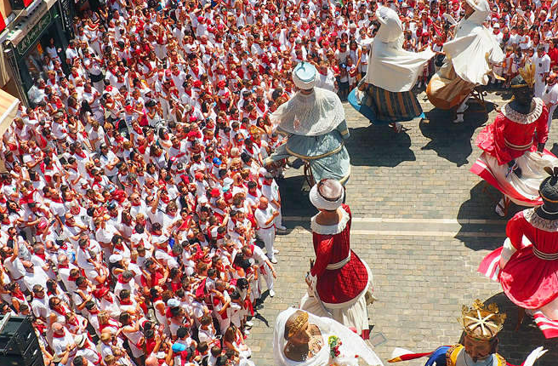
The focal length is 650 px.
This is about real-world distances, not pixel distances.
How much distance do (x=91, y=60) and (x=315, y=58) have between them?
5.11 m

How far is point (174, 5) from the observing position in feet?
61.2

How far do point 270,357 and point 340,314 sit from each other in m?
1.51

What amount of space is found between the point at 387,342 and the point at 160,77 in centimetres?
863

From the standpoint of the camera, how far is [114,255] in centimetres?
992

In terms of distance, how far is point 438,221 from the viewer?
479 inches

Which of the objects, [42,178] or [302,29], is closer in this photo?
[42,178]

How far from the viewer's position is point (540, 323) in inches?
333

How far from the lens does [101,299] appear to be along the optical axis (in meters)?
9.31

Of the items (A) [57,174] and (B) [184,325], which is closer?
(B) [184,325]

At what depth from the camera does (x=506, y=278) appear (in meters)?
8.98

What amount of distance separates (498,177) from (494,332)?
5.35 metres

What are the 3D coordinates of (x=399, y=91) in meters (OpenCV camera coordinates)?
(2.55, -1.93, 13.81)

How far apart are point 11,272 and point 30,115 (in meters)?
4.46

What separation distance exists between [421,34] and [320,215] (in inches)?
383

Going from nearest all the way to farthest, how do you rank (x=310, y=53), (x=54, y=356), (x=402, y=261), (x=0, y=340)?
(x=0, y=340), (x=54, y=356), (x=402, y=261), (x=310, y=53)

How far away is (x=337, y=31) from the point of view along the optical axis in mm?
17093

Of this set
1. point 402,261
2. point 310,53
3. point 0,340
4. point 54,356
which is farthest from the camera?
point 310,53

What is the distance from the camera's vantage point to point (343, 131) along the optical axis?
40.7ft

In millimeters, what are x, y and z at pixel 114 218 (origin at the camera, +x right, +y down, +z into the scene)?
(-2640, 580, 10809)

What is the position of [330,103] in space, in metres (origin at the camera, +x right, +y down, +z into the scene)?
(0.96, -1.46, 12.10)

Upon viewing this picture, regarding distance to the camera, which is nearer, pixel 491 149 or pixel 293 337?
pixel 293 337

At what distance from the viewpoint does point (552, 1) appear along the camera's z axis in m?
17.3
